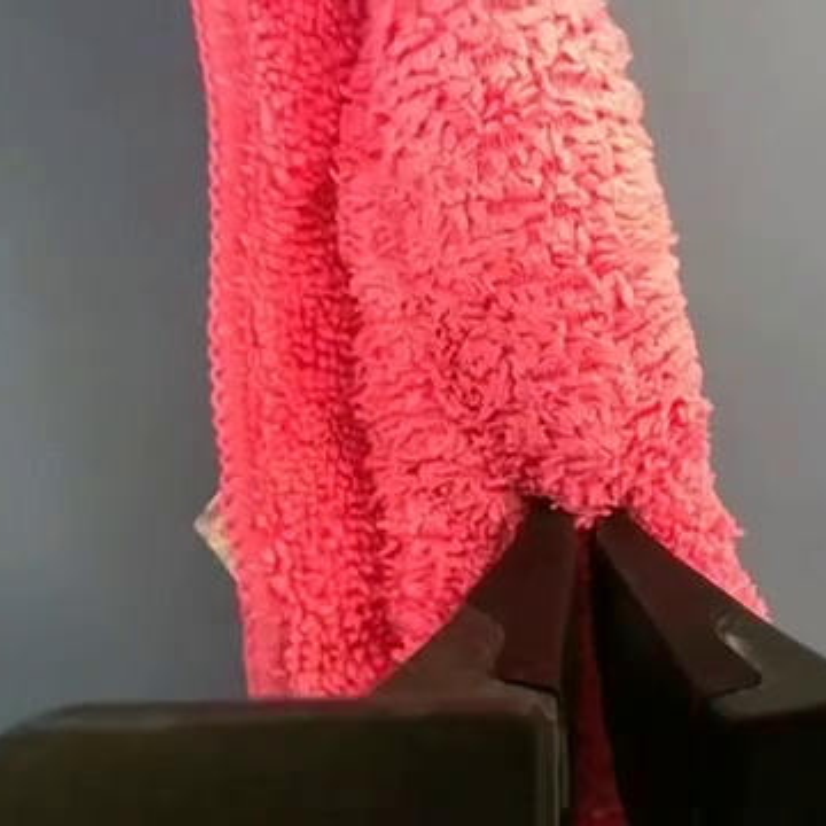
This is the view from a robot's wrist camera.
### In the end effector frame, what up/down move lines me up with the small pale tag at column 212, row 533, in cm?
0.1 up

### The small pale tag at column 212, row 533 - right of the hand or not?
no

